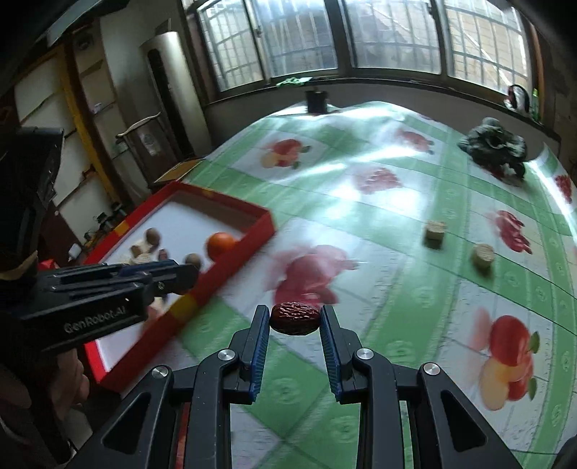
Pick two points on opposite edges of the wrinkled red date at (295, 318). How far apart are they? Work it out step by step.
Actual size ≈ 1.9 cm
Edges: (294, 301), (297, 335)
Apparent size = √((297 - 294)² + (335 - 301)²) = 34 px
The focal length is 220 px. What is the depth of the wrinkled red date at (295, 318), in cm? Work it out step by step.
Depth = focal length × actual size / apparent size = 220 × 1.9 / 34 = 12.3 cm
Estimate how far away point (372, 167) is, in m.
0.333
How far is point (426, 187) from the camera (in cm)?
27.3
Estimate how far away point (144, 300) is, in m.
0.089
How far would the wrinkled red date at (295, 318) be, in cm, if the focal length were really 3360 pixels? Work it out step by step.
Depth = focal length × actual size / apparent size = 3360 × 1.9 / 34 = 187.8 cm
